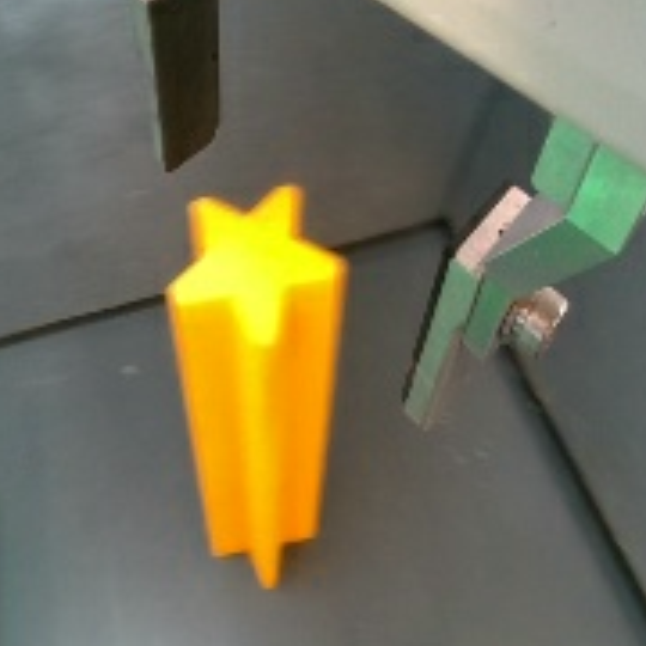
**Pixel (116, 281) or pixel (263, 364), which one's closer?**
pixel (263, 364)

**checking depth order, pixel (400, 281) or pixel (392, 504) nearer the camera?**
pixel (392, 504)

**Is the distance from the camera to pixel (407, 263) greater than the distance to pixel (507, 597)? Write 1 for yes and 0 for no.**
1

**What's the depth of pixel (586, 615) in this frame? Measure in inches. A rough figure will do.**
11

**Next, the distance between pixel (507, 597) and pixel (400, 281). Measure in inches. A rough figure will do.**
6

